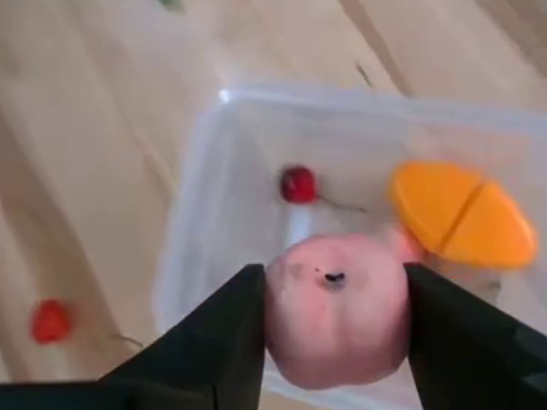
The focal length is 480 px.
Order the spot at column 457, row 295 and the spot at column 406, row 145 by distance to the camera: which is closest? Answer: spot at column 457, row 295
Estimate depth: the spot at column 406, row 83. In cm, please. Number only. Answer: 27.3
What distance is the spot at column 499, row 151 from the camera at? In cm, please. Number only. Answer: 25.5
Find out if the spot at column 137, row 136 is farther than 75 centimetres from the camera Answer: No
